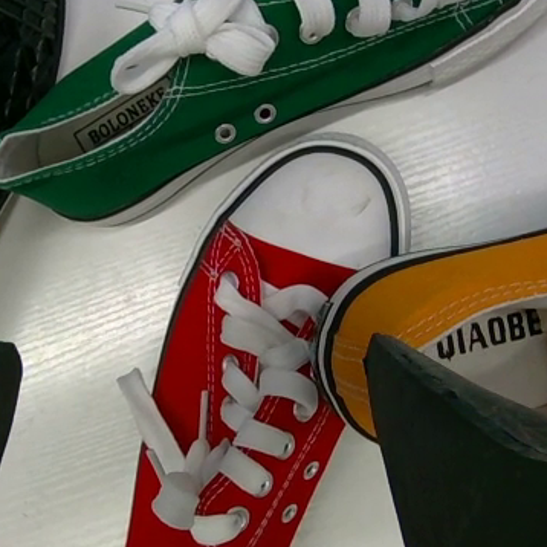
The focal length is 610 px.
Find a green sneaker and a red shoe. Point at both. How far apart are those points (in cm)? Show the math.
Green sneaker: pixel (378, 2), depth: about 19.7 cm
Red shoe: pixel (237, 430), depth: about 21.7 cm
Offset in the image plane: about 15.2 cm
Depth offset = 21.7 - 19.7 = 2.0 cm
Total distance = sqrt(offset in the image plane^2 + depth offset^2) = sqrt(15.2^2 + 2.0^2) = 15.3 cm
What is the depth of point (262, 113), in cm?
24.1
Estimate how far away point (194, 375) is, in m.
0.246
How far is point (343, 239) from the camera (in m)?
0.227
